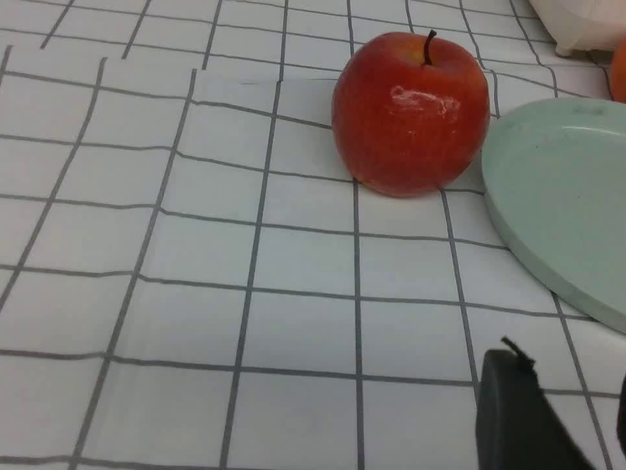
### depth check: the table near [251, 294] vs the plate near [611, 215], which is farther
plate

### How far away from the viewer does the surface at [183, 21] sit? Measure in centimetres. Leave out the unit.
40.6

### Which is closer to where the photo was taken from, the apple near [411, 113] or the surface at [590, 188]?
apple near [411, 113]

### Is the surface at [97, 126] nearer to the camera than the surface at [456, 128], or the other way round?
surface at [456, 128]

